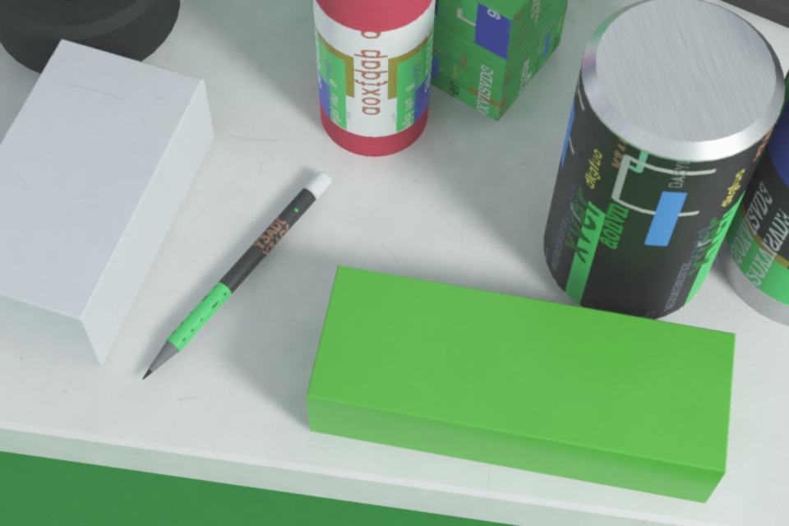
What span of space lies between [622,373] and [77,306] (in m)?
0.196

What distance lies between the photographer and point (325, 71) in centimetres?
52.5

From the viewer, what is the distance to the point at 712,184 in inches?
17.11

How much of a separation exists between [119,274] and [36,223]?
0.036 m

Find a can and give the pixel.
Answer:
(658, 154)

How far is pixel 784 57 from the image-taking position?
1.930ft

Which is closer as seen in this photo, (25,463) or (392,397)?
(392,397)

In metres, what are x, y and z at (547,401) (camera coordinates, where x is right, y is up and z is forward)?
(0.054, -0.049, 0.470)

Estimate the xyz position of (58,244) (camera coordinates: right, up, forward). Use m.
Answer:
(-0.123, 0.007, 0.491)

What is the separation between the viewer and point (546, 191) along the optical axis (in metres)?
0.553

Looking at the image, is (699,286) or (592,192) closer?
(592,192)

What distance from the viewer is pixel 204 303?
0.518 metres

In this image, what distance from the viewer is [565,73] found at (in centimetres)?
58.2

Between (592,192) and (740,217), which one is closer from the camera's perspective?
(592,192)

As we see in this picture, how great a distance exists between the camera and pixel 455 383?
18.64 inches

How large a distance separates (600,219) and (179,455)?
0.178 metres

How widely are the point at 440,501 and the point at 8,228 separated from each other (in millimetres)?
190

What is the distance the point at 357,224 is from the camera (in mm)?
544
